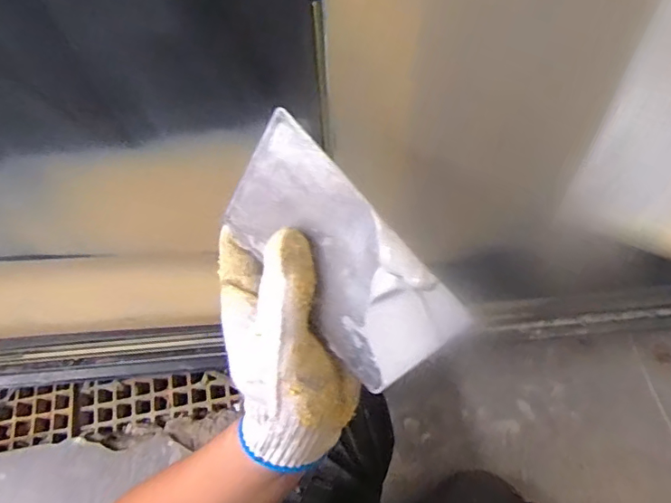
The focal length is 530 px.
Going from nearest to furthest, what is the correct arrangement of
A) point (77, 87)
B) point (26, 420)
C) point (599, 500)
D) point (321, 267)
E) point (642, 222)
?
point (642, 222) < point (321, 267) < point (77, 87) < point (599, 500) < point (26, 420)

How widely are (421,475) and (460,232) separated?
2.371 feet

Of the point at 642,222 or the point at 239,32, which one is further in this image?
the point at 239,32

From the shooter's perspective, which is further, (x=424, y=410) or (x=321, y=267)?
(x=424, y=410)

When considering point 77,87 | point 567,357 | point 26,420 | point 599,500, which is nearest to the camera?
point 77,87

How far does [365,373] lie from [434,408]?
0.79m

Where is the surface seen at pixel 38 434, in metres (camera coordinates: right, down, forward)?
(-0.628, 0.387, 1.128)

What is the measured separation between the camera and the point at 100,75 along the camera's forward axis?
30.8cm

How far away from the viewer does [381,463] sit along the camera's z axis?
0.80 metres

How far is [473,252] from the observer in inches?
16.22

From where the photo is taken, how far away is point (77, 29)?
0.910 ft

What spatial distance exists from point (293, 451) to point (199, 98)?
0.728 ft

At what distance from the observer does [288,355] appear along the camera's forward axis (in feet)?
0.92

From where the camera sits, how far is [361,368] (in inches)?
11.36

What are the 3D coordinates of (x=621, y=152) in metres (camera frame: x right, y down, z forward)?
(0.109, -0.038, 0.203)

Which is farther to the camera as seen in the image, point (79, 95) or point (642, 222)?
point (79, 95)

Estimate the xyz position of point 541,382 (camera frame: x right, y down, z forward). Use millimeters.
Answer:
(392, 249, 1016)

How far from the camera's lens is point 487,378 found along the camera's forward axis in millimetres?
1031

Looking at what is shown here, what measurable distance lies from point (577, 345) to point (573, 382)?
0.07m

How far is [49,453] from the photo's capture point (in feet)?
3.67

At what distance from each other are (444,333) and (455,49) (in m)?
0.15

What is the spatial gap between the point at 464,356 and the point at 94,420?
77.7 centimetres
